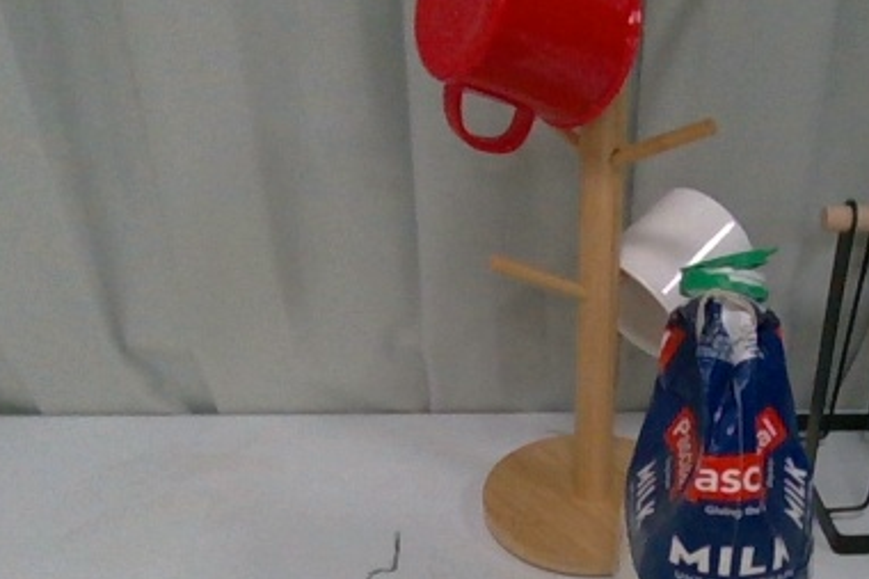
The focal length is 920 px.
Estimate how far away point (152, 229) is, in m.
0.531
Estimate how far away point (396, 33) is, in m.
0.471
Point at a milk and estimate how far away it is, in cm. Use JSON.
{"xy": [719, 538], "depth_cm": 30.2}
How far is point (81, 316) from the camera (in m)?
0.559
